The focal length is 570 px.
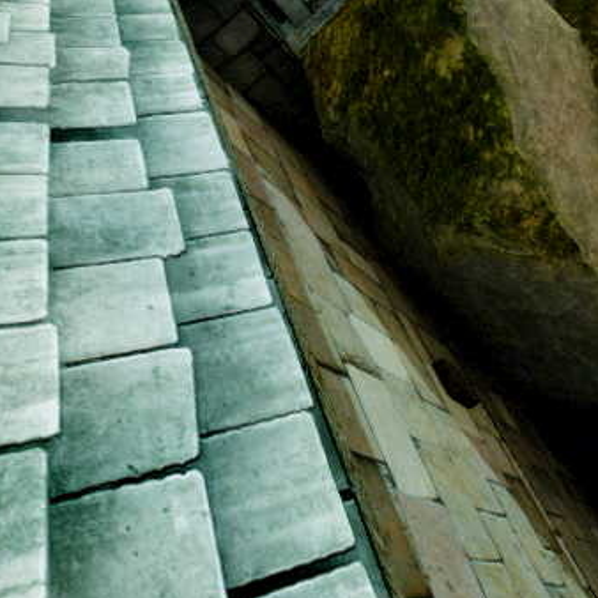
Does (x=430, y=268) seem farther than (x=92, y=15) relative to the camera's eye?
Yes

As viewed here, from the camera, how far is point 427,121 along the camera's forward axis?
4.45 metres

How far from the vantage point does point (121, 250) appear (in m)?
2.24

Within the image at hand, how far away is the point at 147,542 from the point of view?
1584mm

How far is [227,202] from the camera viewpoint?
250 centimetres

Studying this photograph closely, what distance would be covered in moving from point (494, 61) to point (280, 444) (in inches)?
137

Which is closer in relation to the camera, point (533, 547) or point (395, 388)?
point (395, 388)

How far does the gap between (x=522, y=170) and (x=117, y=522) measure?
12.0ft

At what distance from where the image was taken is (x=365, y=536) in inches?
65.5

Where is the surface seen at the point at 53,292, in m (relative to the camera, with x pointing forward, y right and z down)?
(2.07, -0.87, -0.03)

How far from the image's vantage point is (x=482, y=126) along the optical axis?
4.17 metres

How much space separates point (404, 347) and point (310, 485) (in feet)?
10.9

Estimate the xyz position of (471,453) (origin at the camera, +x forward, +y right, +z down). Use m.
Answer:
(4.61, 1.37, 1.19)

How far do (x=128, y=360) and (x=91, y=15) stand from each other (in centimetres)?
276

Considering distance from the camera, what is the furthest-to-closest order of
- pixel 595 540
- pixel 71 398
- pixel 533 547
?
pixel 595 540 > pixel 533 547 > pixel 71 398

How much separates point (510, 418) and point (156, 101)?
5.72 m

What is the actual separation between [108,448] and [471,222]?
3.47 m

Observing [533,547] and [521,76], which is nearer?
[521,76]

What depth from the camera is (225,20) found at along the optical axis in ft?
17.0

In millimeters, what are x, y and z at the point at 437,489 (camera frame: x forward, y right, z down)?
(3523, 834, 1108)

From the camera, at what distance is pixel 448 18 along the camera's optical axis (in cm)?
402

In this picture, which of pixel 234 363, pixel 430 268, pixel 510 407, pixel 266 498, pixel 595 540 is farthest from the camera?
pixel 510 407

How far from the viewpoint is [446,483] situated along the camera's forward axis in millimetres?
3708
